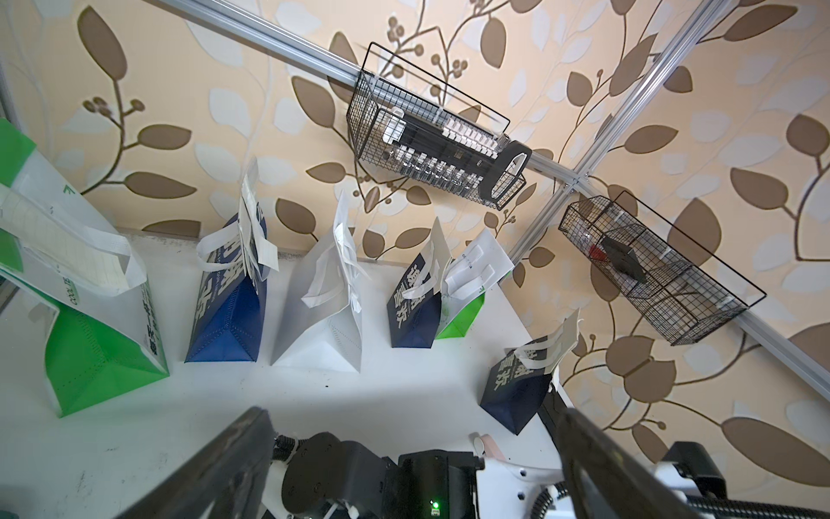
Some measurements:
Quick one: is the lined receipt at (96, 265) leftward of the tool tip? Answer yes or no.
Yes
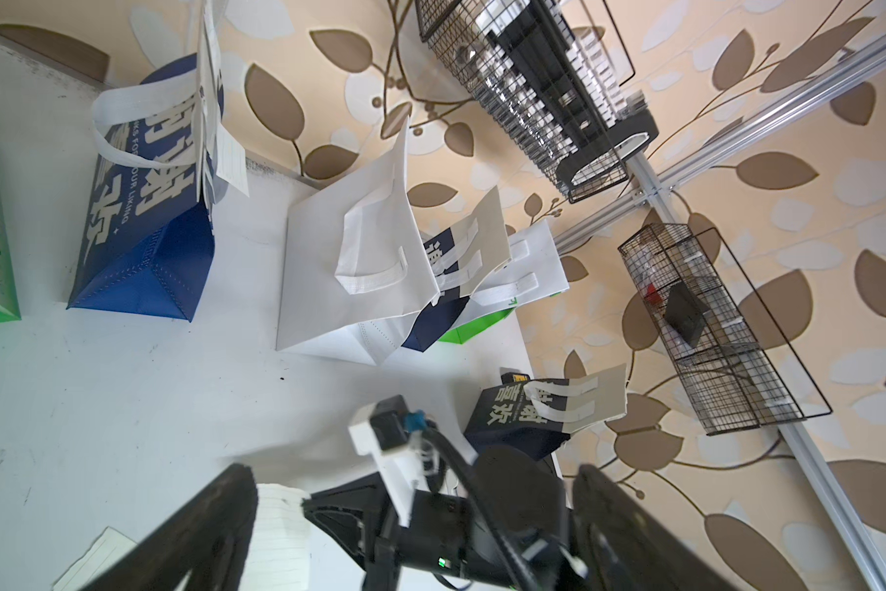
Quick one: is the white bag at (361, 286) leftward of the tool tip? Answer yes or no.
Yes
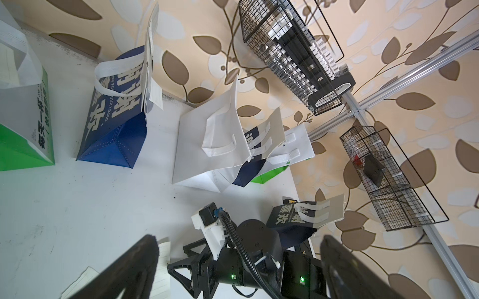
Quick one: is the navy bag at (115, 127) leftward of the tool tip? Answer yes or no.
Yes
